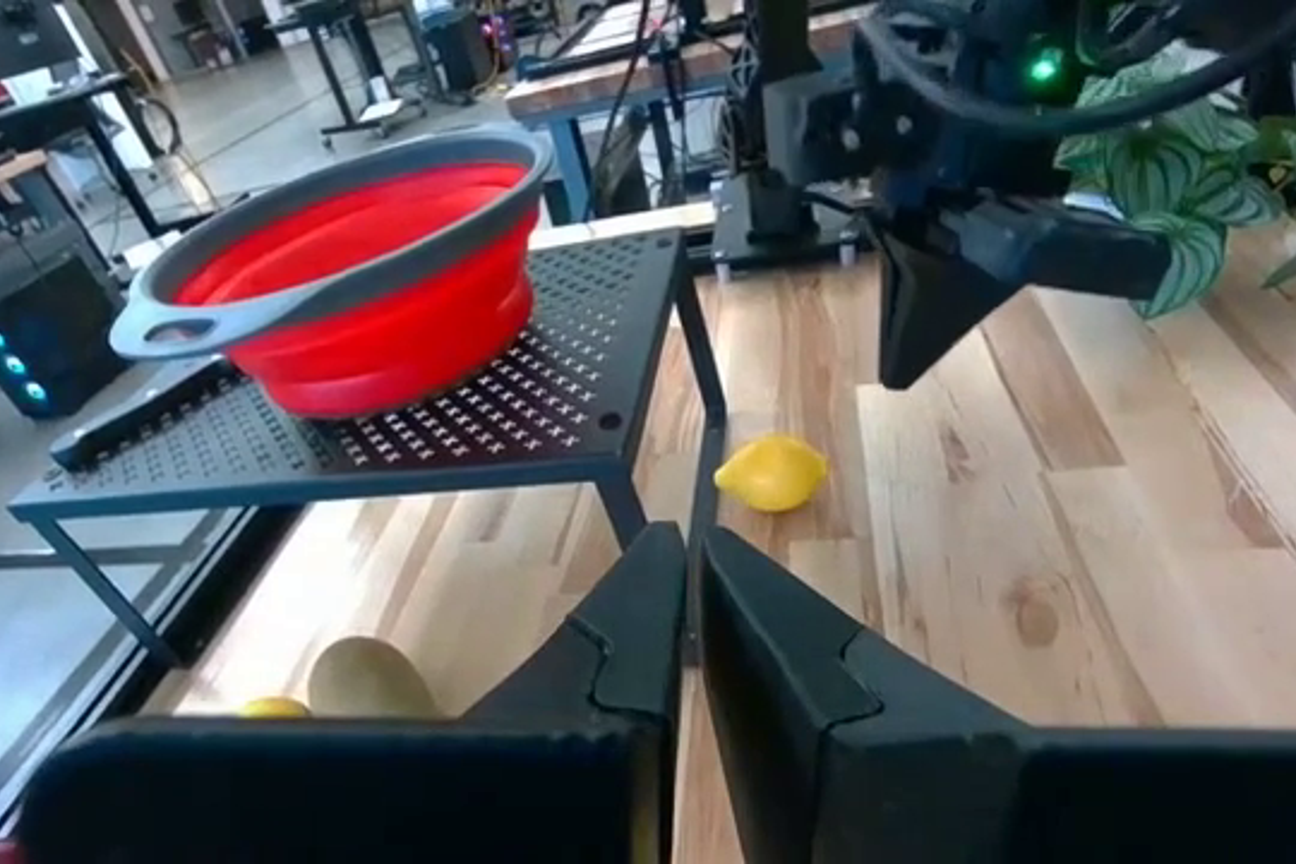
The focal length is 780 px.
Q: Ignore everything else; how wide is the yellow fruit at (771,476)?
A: 49 millimetres
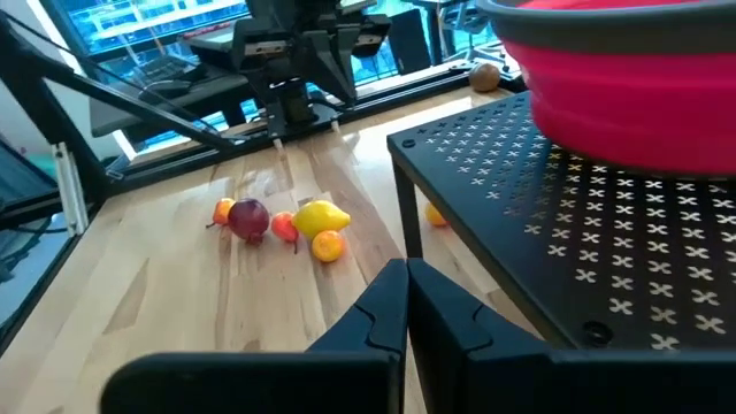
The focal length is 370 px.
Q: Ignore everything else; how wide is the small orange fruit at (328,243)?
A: 33 millimetres
